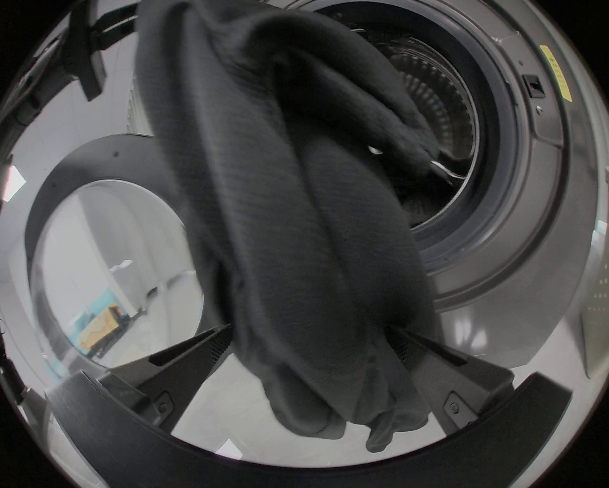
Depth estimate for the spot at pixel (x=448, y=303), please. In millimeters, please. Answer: 161 millimeters
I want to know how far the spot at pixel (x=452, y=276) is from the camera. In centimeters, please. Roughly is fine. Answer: 15 centimeters
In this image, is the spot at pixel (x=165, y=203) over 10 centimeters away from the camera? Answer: yes
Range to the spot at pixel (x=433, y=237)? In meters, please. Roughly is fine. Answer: 0.16 meters
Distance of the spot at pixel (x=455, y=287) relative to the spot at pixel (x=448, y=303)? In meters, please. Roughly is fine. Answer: 0.03 meters
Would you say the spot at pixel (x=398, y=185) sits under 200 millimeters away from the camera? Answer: no
